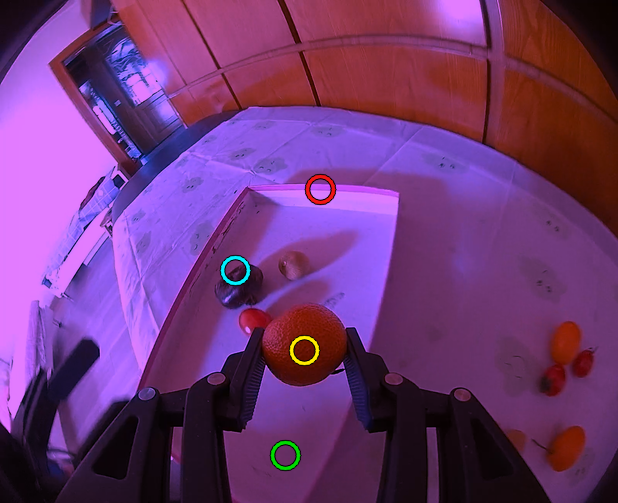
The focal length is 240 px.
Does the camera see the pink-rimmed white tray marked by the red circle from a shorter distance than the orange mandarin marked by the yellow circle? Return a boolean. false
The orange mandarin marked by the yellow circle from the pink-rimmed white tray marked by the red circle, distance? 19.3 cm
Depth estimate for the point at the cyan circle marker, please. 21.5 cm
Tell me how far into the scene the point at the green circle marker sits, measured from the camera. 14.4 cm
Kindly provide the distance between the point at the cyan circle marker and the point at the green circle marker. 16.8 cm
